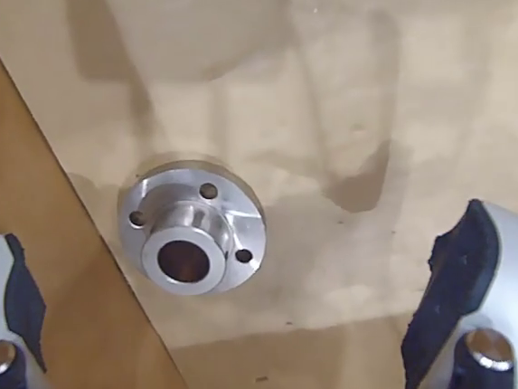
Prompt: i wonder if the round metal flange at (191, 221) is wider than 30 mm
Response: Yes

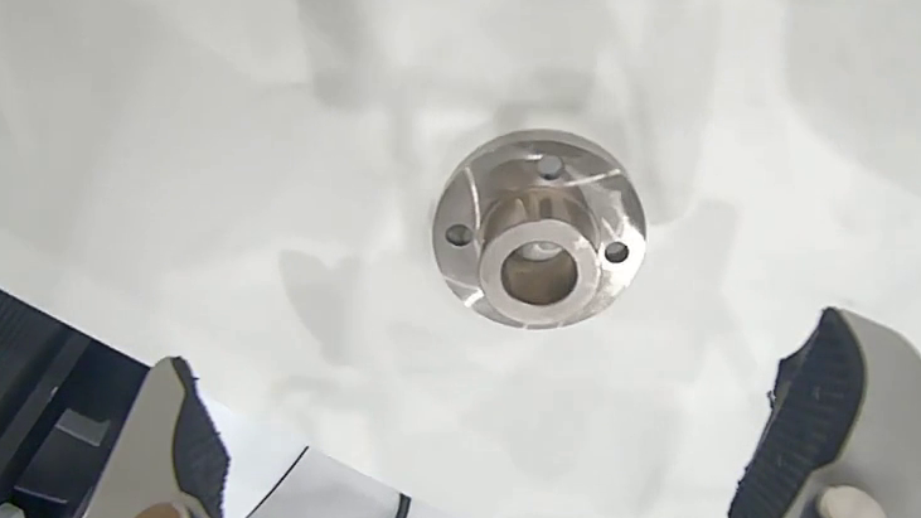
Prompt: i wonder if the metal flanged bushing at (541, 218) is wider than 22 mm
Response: Yes

